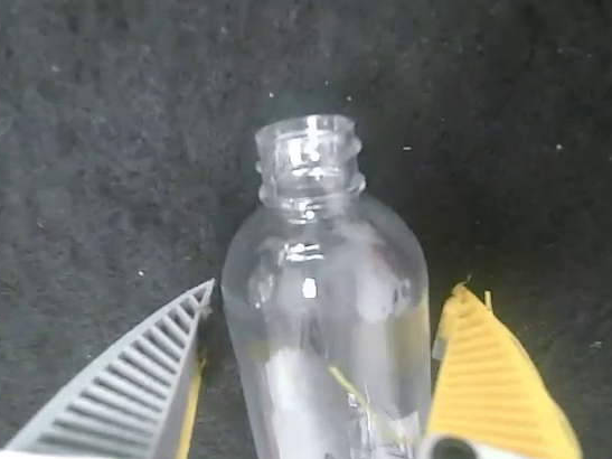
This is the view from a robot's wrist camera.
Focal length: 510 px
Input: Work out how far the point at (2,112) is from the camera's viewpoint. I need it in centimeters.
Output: around 11.2 cm
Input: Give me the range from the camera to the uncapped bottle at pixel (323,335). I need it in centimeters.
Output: around 10.2 cm
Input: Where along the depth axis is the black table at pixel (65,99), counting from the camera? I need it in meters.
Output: around 0.112 m
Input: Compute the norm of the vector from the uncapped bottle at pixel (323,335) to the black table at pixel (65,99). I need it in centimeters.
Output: around 7.7 cm
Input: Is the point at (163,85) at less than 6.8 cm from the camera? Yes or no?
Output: no
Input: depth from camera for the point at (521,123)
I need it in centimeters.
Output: around 11.7 cm
